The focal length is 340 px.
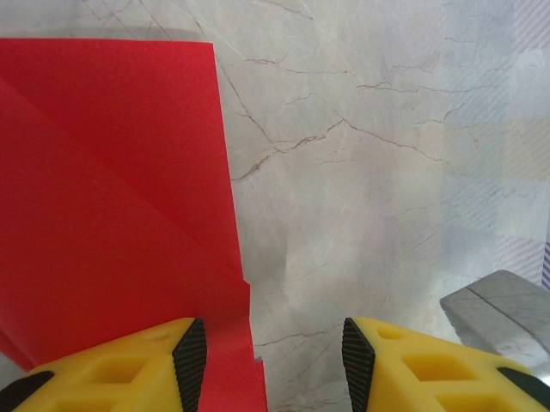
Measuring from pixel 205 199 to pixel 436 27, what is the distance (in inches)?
6.06

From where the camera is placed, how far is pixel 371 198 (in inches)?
5.78

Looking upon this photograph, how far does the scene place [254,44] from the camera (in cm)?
9.7

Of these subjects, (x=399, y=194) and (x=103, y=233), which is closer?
(x=103, y=233)

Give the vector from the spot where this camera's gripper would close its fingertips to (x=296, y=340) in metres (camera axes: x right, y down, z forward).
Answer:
(0.009, 0.014, 0.032)

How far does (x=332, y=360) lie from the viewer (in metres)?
0.142

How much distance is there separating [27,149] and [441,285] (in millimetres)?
222

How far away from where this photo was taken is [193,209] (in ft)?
0.285

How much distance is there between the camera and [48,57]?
0.063 m

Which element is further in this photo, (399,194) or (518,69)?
(518,69)

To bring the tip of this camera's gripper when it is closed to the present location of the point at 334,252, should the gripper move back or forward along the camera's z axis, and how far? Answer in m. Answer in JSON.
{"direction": "forward", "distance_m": 0.041}

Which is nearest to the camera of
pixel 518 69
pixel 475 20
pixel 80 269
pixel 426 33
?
pixel 80 269

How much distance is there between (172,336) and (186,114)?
0.053 meters

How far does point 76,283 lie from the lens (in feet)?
0.237

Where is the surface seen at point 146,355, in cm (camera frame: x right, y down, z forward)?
(-2.6, 3.1, 6.9)

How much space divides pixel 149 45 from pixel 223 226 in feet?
0.157

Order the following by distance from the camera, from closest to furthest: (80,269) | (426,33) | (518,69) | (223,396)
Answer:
(80,269) < (223,396) < (426,33) < (518,69)

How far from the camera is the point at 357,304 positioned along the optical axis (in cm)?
15.0

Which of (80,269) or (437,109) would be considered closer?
(80,269)

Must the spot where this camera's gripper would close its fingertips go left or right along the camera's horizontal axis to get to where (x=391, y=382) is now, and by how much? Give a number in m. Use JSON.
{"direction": "right", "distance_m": 0.021}

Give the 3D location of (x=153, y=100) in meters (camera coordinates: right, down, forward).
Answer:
(-0.027, -0.024, 0.077)

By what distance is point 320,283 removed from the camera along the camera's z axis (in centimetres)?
13.1

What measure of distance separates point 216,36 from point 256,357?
9.9cm

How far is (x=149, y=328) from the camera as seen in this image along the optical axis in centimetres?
8.4

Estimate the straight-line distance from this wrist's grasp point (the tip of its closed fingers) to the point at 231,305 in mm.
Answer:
15

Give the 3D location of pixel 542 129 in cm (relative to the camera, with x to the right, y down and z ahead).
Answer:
(27.4, -7.8, 33.5)

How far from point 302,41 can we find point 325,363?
0.123 metres
